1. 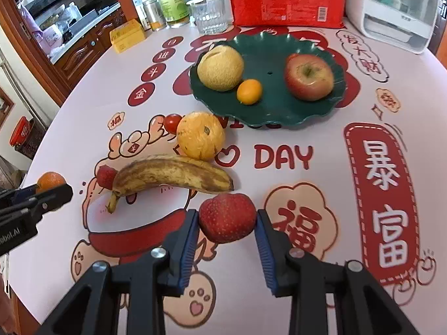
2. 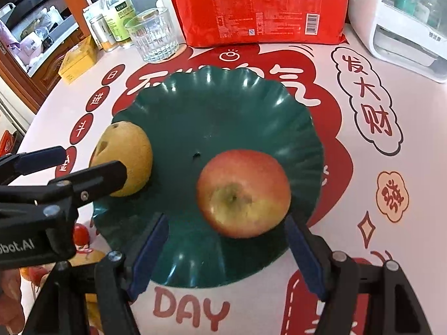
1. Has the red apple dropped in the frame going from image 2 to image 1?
No.
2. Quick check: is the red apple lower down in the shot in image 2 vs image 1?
Yes.
